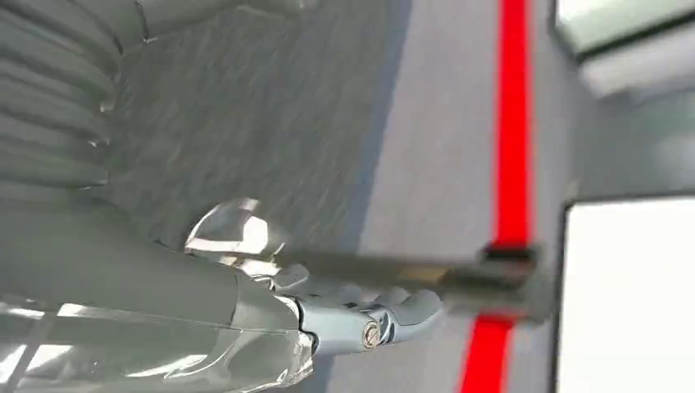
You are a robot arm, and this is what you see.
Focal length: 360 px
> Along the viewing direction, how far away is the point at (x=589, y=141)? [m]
2.63
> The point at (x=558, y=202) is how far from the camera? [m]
2.26
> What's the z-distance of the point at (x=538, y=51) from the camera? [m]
2.27
